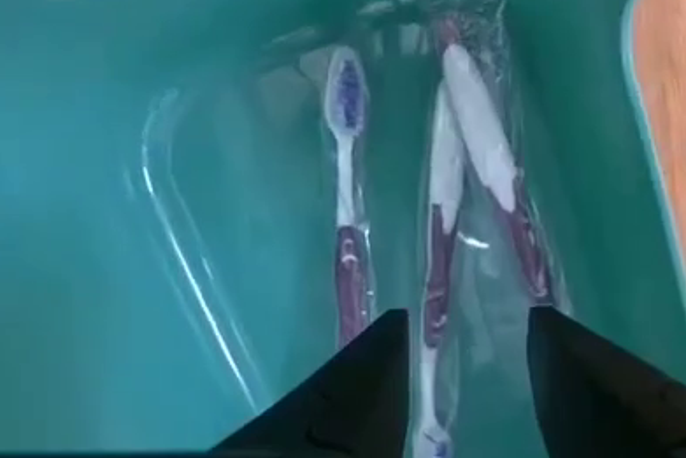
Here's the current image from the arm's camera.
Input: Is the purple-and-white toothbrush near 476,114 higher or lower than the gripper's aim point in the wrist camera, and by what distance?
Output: Up by 2.4 cm
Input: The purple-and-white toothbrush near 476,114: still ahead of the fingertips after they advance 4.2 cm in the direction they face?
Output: Yep
